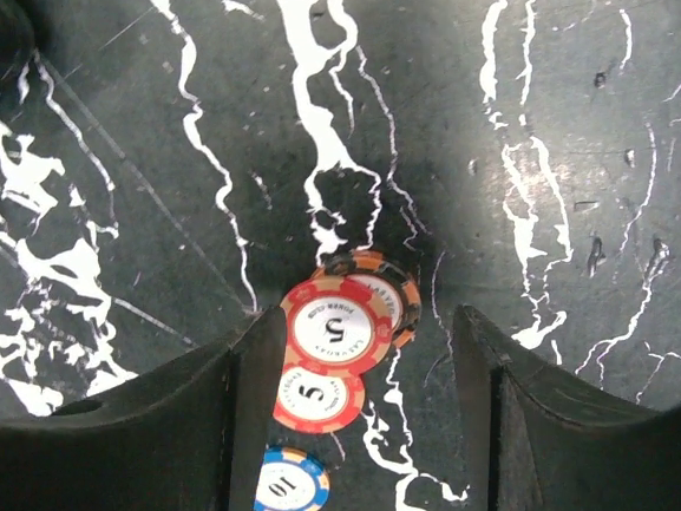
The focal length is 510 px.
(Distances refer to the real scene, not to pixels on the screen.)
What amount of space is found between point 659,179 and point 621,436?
13.9 cm

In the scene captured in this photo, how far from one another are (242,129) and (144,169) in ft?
0.115

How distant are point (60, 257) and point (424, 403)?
14.0cm

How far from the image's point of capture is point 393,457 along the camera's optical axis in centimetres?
21.0

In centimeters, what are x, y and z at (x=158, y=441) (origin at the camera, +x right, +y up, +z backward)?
(-2.3, -2.4, -6.9)

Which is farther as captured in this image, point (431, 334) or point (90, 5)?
point (431, 334)

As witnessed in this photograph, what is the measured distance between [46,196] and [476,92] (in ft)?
0.462

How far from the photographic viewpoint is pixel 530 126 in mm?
149

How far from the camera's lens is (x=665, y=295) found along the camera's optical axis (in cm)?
16.7

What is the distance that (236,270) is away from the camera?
0.180m

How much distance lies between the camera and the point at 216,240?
176 millimetres

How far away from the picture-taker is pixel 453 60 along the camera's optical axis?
144 millimetres

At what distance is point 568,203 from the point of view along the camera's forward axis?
15.7 cm

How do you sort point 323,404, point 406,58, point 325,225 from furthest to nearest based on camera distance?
point 323,404, point 325,225, point 406,58

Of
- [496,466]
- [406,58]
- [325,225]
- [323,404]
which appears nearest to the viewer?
[496,466]

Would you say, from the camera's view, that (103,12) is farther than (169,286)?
No

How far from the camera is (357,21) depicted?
14.3cm

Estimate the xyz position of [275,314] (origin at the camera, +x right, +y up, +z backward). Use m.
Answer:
(-0.017, -0.015, -0.137)

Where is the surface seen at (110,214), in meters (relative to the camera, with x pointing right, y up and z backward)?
(-0.075, 0.014, -0.176)

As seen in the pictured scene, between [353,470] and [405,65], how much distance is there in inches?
6.34

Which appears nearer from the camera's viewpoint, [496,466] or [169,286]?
[496,466]

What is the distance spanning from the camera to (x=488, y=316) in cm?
17.8

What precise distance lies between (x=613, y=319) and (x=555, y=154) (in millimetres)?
66
